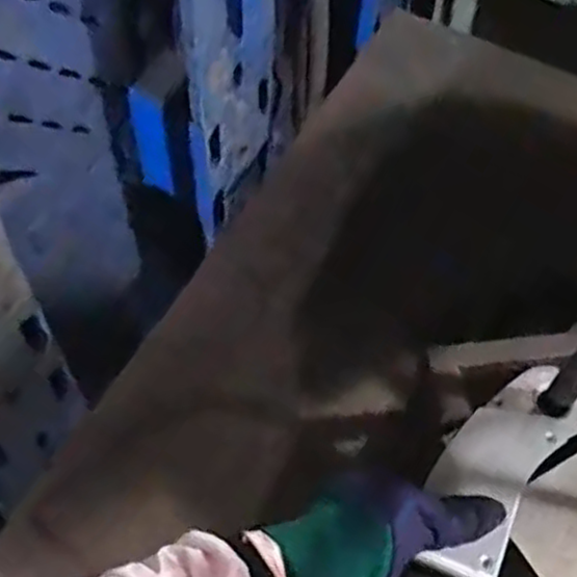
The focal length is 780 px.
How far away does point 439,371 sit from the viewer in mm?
513

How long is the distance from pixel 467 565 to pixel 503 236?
46.2 centimetres

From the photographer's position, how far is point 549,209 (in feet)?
2.814

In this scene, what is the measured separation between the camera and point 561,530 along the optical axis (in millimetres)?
480

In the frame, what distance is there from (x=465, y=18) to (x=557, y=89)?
0.610 m

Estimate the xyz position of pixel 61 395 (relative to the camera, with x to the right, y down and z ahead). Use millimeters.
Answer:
(-251, 120, 872)

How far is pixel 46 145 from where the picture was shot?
893mm

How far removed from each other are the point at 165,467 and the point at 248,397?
91 millimetres

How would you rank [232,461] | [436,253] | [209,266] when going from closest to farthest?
[232,461], [209,266], [436,253]

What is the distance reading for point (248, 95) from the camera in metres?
0.967

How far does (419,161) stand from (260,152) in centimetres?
31.2

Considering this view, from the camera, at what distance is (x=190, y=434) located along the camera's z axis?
2.109 feet

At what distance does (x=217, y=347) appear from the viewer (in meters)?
0.673

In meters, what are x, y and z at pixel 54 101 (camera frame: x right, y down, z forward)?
(-0.252, -0.201, 0.872)

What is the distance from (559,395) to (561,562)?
4.19 inches

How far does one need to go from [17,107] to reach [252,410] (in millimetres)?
415

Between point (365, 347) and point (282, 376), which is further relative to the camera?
point (365, 347)

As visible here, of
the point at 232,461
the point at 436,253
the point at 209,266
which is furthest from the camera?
the point at 436,253

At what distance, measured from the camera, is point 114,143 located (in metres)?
0.999

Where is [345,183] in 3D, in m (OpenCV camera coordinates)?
(0.058, -0.104, 0.778)

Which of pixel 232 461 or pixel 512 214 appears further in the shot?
pixel 512 214

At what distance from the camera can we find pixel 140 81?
0.969 metres

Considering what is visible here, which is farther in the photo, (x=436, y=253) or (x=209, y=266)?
(x=436, y=253)
